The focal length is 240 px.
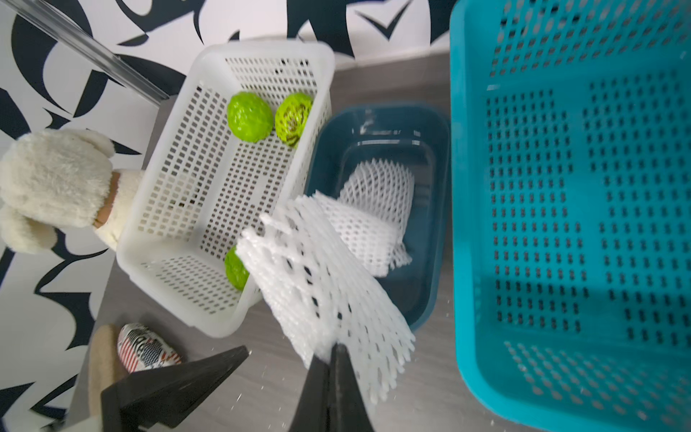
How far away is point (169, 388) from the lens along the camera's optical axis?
0.163 m

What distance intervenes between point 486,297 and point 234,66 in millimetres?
456

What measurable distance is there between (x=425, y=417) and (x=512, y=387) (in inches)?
5.20

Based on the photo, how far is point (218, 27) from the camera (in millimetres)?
414

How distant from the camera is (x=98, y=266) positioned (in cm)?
55.1

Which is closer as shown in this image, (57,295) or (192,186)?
(192,186)

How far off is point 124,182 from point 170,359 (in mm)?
264

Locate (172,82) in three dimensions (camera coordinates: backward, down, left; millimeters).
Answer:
(-570, -297, 378)

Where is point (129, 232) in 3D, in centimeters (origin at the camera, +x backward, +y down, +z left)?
(-35.9, 2.1, 30.3)

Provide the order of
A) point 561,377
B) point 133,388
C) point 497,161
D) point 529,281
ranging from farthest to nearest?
point 497,161, point 529,281, point 561,377, point 133,388

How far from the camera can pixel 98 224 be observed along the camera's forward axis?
359 millimetres

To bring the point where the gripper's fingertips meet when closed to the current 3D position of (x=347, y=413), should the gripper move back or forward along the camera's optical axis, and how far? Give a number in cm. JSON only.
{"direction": "back", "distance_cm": 3.3}

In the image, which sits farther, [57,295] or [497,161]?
[57,295]

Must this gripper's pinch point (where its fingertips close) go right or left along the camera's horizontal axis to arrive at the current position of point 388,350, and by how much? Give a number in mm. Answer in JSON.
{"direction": "right", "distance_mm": 26}

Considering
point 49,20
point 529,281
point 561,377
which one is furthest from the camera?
point 49,20

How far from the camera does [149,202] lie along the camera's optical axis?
1.215 ft

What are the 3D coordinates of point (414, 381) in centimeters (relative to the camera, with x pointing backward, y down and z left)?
(-27.4, 17.4, -9.2)

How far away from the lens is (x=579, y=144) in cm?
25.8

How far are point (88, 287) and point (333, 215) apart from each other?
63.1cm

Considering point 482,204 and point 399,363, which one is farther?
point 482,204

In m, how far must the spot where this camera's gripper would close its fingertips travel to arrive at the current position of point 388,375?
0.033

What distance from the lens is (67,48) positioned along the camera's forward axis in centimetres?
47.4

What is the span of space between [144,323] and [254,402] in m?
0.267

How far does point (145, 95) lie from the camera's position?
589 mm

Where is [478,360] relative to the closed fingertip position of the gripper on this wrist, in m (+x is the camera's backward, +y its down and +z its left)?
(-0.079, 0.046, -0.104)

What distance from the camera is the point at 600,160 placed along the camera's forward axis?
0.249 metres

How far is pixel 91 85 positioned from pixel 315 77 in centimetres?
52.7
